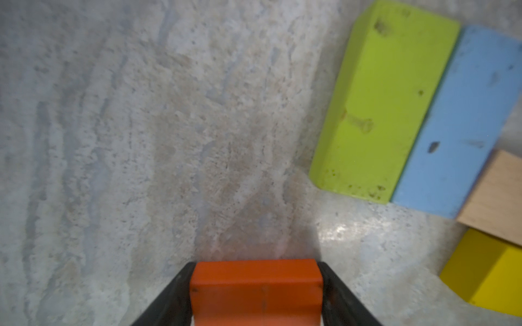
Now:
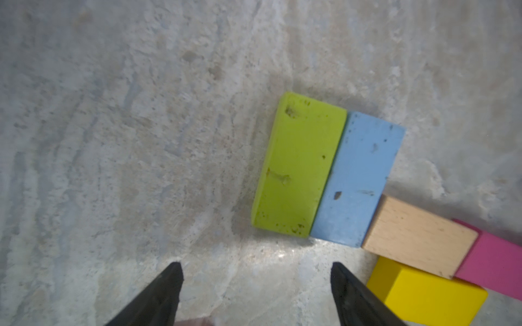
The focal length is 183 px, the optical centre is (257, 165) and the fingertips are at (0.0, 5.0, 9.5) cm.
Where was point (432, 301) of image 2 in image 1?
out of view
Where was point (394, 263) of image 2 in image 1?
[496, 241]
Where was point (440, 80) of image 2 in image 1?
out of view
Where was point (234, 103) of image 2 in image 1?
[293, 32]
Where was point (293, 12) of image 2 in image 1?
out of view
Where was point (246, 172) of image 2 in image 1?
[304, 125]
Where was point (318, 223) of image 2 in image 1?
[404, 184]
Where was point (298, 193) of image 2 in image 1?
[381, 144]
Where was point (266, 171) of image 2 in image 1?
[341, 114]
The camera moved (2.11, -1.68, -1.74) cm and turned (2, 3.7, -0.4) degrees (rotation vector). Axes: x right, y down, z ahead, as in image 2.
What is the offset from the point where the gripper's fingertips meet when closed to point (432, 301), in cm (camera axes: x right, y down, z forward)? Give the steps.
Same point in image 1: out of view, so can't triangulate
Depth ~ 10.5 cm
Right of the camera ~ 10.2 cm
Down from the camera ~ 7.3 cm
From the fingertips = (right, down, depth) - fingertips = (10.2, 7.3, 10.5) - (0.0, 5.0, 9.5) = (10.2, 2.3, 1.0) cm
Between the fingers? no
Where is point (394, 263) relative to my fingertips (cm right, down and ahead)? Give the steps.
Same point in image 1: (496, 241)
Lens distortion: small
Without the rotation = (496, 241) rotated by (-2, -3.7, 0.4) degrees = (469, 244)
Shift in x = 469 - 394 = 75 px
Pixels from centre = 469 - 257 = 212 px
Depth = (focal length * move right - pixels from centre * move ahead) / shift = (183 * 2.11 - 212 * (-1.74)) / 75 = (386.13 - (-368.88)) / 75 = 755.01 / 75 = 10.1 cm
Right of the camera ~ 7.6 cm
Down from the camera ~ 5.1 cm
From the fingertips = (right, down, depth) - fingertips = (7.6, 5.1, 10.1) - (0.0, 5.0, 9.5) = (7.6, 0.1, 0.6) cm
Between the fingers? no
